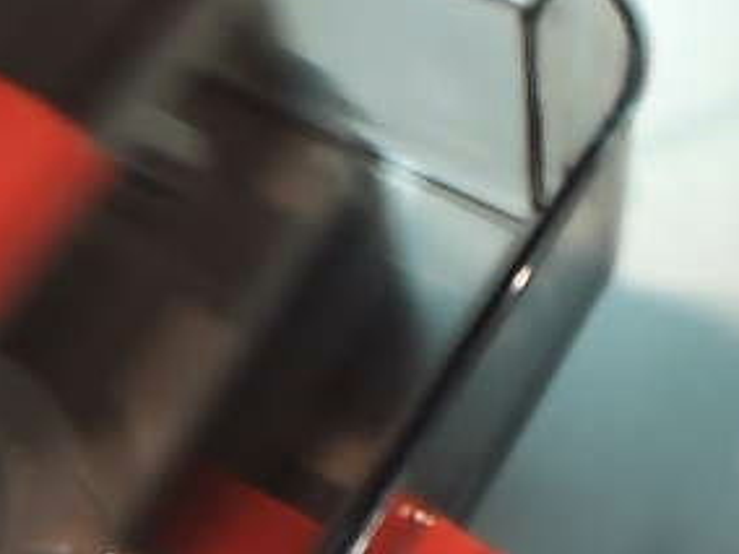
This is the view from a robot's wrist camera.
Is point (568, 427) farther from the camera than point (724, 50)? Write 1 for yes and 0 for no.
0
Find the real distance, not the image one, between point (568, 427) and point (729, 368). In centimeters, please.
3.1
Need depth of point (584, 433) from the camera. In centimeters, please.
20.8
